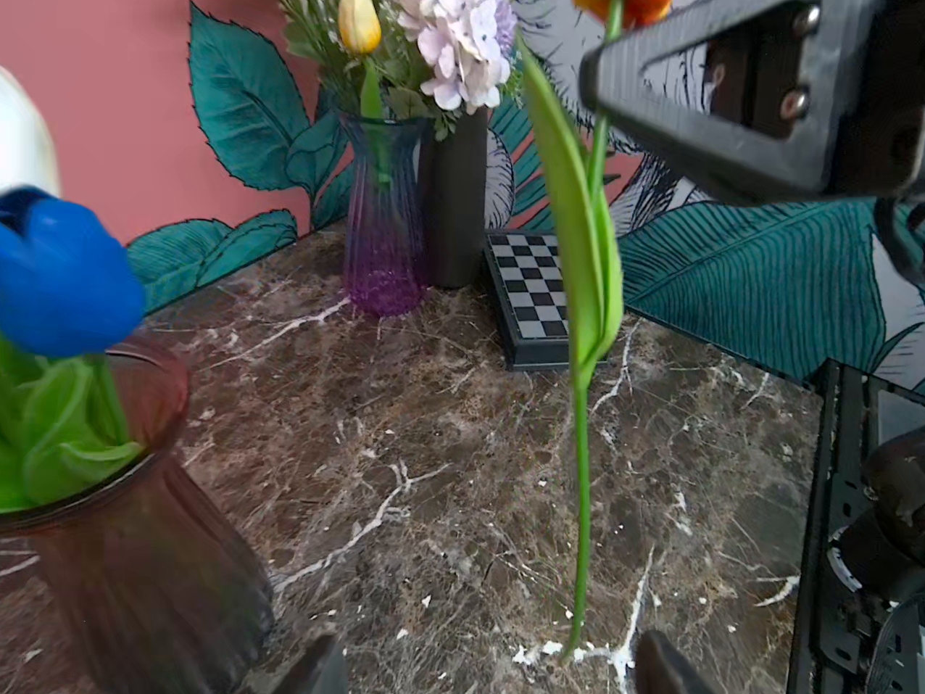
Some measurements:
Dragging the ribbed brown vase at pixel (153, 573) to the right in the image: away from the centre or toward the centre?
Toward the centre
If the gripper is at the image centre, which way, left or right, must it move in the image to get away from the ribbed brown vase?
Right
